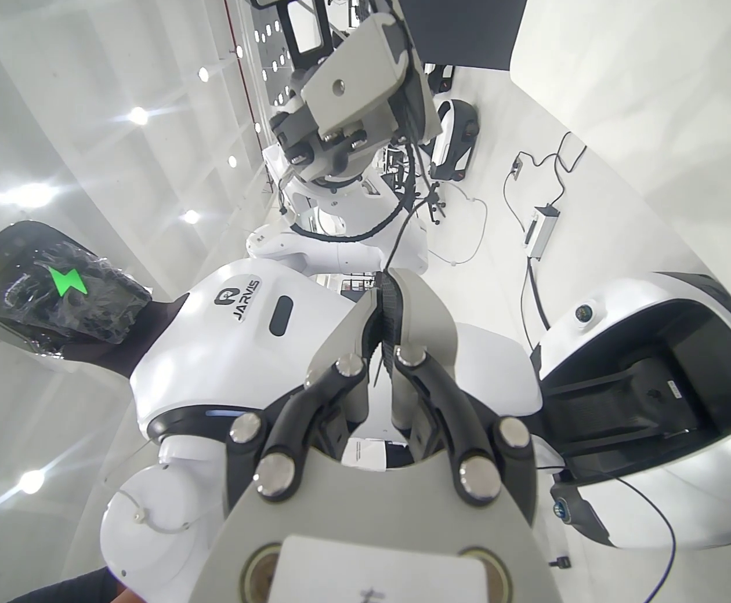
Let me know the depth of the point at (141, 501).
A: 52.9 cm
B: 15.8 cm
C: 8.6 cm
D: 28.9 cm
D
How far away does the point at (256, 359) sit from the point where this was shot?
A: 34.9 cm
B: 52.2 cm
A
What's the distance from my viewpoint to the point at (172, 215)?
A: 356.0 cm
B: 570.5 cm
A
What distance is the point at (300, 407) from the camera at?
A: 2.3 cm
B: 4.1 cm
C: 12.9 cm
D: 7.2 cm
D
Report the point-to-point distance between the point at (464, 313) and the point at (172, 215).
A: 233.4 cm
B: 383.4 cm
B
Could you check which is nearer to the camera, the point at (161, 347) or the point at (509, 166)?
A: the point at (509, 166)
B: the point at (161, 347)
B
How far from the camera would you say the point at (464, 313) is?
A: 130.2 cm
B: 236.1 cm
B
